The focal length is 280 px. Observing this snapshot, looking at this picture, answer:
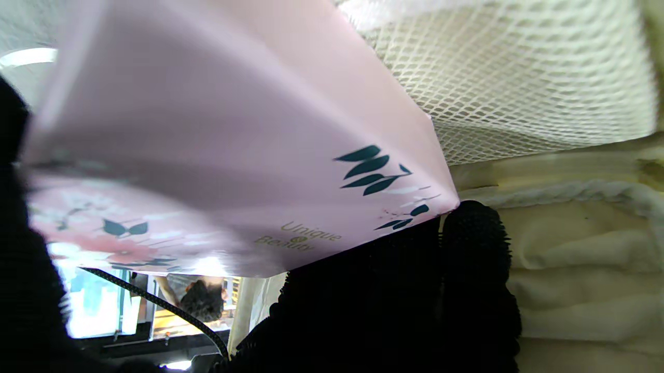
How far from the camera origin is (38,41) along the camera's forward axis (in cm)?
17.7

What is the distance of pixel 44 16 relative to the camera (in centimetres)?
15.9

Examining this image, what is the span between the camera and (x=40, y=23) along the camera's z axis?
0.163m
